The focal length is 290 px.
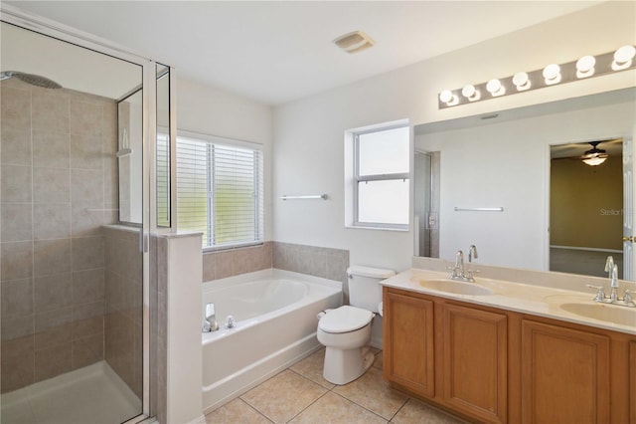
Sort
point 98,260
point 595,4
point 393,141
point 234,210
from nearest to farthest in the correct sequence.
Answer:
point 595,4 < point 98,260 < point 393,141 < point 234,210

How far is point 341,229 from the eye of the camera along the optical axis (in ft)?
9.89

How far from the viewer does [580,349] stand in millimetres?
1398

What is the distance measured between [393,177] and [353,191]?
0.46 m

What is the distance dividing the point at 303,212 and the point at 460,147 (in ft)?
5.65

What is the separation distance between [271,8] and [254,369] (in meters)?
2.46

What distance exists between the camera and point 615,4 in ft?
5.60

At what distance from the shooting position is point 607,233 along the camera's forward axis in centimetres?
175

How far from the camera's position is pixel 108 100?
221cm

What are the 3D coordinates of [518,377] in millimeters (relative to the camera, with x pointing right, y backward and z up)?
(1068, -1562, -882)

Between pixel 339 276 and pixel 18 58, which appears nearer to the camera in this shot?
pixel 18 58

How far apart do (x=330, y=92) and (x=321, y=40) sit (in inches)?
36.9

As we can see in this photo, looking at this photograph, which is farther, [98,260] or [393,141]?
[393,141]

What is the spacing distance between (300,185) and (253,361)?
6.03ft

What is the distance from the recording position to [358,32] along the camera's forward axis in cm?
200

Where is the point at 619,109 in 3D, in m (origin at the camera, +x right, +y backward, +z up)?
(1.77, -1.72, 0.60)

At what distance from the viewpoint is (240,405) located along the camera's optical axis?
1.98 metres

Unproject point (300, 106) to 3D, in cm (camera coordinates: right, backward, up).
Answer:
(-20, -330, 119)

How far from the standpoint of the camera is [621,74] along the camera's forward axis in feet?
5.58

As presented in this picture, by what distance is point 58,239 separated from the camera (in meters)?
2.18

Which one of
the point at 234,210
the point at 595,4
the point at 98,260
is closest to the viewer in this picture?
the point at 595,4

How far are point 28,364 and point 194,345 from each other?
130cm
